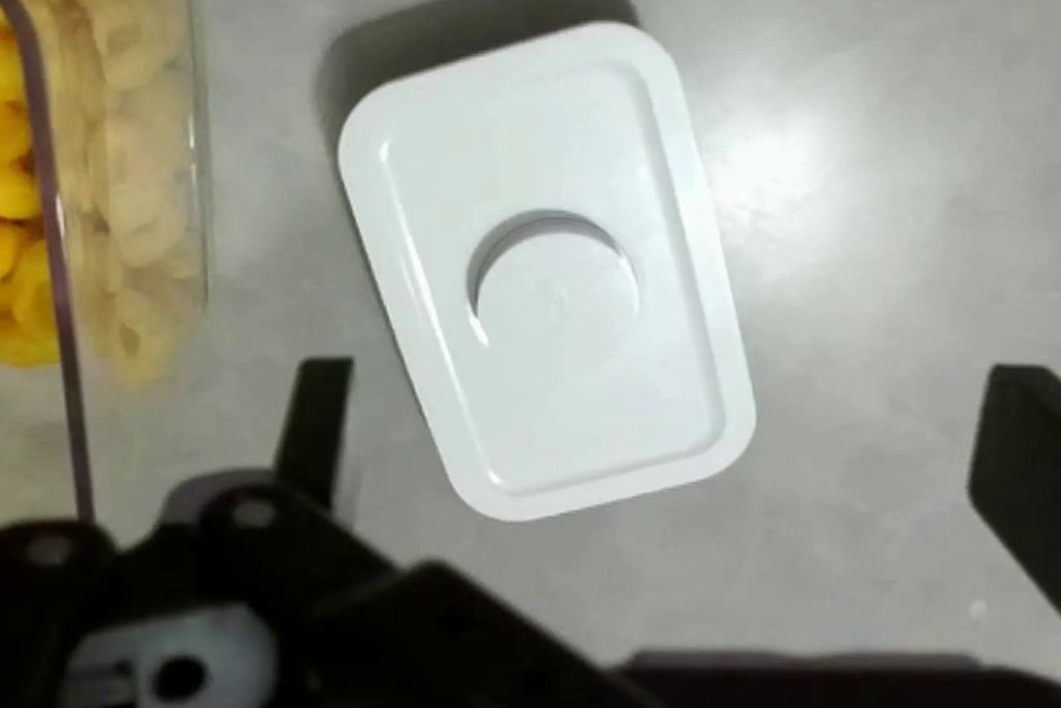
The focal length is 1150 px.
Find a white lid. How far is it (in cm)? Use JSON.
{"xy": [526, 182], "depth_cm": 37.7}
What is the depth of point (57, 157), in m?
0.213
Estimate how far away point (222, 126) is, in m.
0.375
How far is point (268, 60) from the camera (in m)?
0.366
